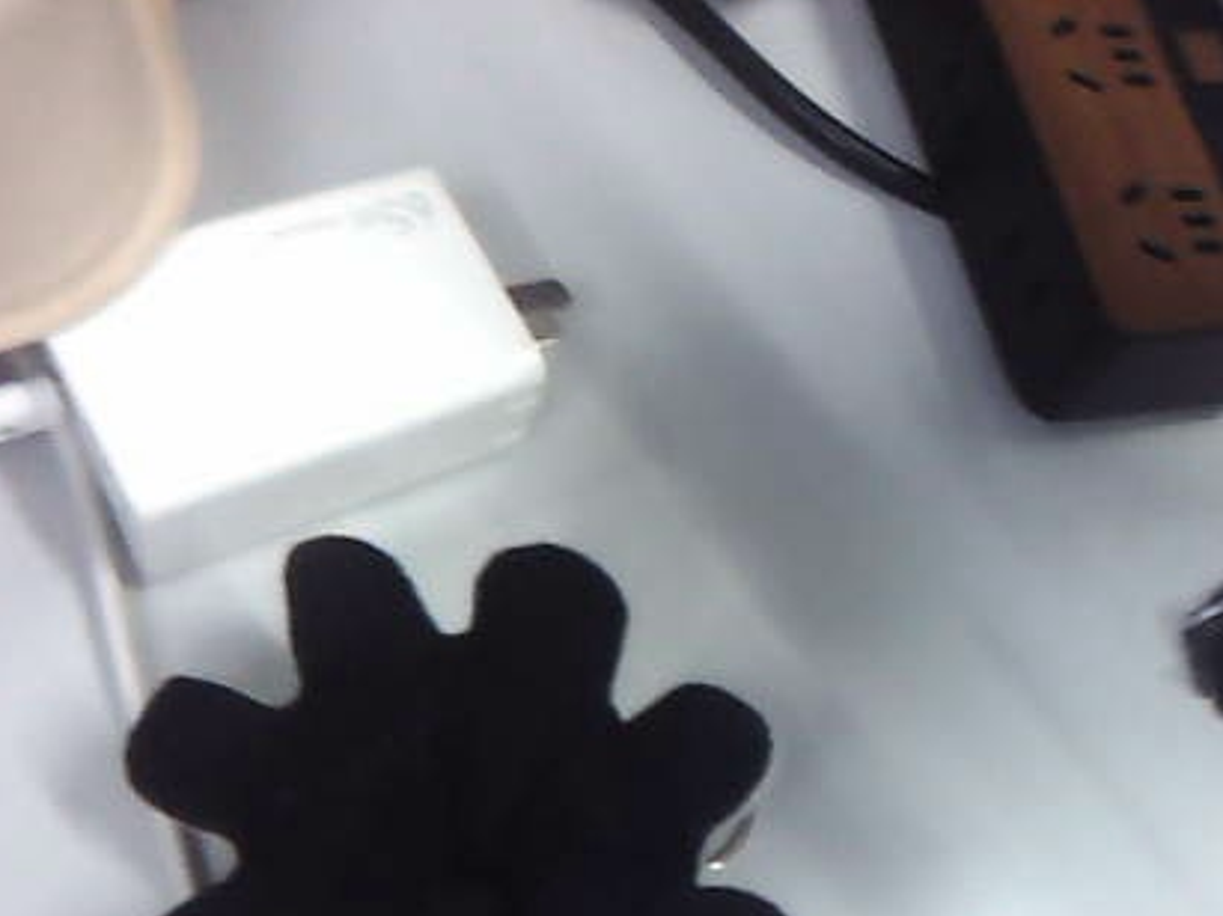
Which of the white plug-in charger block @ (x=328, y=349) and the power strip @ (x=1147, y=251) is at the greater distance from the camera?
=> power strip
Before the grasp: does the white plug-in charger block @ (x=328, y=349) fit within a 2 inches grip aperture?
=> Nope.
